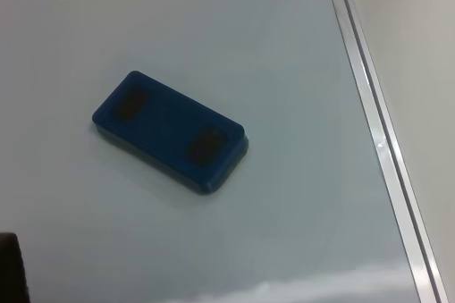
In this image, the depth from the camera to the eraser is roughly 395 millimeters.
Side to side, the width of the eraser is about 56 millimeters.
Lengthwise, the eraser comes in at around 113 millimeters.
